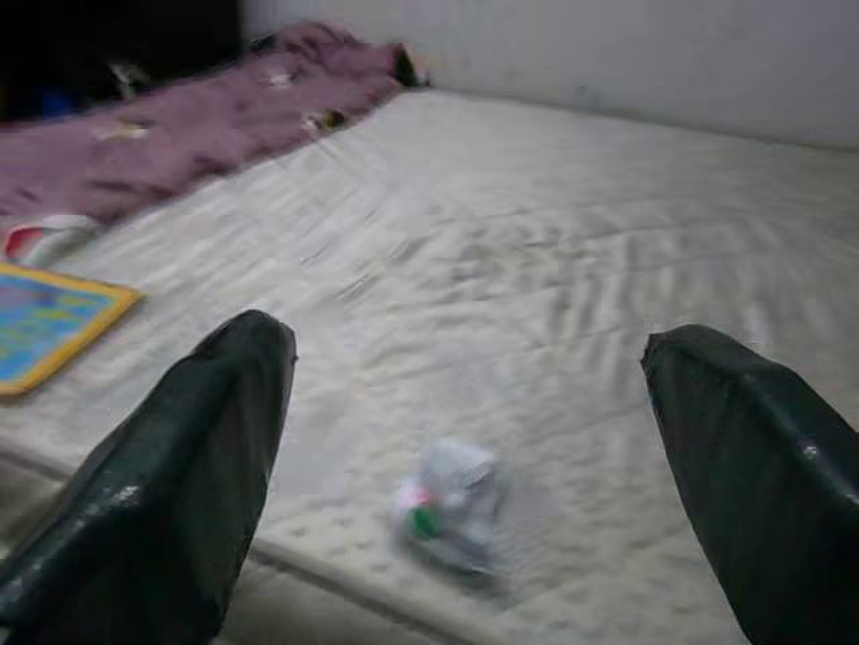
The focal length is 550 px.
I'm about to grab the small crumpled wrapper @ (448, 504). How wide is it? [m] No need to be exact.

Just about 0.07m.

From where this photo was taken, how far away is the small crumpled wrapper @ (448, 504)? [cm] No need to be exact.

The depth is 35cm.

